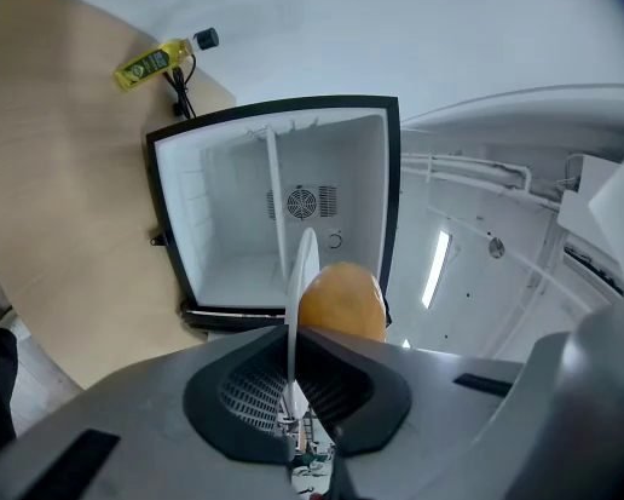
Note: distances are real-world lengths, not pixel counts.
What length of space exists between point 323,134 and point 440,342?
402.0 centimetres

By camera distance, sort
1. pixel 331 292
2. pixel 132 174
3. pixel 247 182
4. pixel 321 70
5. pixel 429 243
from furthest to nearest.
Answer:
pixel 429 243 > pixel 321 70 > pixel 247 182 > pixel 132 174 > pixel 331 292

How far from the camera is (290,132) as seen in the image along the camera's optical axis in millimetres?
327

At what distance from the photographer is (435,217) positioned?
9.819 ft

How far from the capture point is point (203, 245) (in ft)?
1.305

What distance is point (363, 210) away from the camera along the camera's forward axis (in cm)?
39.6

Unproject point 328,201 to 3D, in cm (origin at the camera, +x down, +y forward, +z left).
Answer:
(-13.1, 48.5, -4.6)

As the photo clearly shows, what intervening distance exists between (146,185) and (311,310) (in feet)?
1.269

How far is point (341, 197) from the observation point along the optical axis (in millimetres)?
484

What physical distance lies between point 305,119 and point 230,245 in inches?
16.28

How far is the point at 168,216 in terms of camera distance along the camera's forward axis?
0.283 metres

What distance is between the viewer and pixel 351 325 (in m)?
0.119

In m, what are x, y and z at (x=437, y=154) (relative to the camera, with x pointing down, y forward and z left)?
(-1.113, 1.857, -1.549)

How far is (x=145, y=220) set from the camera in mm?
260

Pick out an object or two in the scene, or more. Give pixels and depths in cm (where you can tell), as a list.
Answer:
- plate (296, 289)
- orange (340, 300): 12.2 cm

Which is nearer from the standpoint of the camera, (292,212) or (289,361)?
(289,361)

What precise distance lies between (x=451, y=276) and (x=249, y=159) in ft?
11.389

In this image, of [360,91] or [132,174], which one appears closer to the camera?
[132,174]
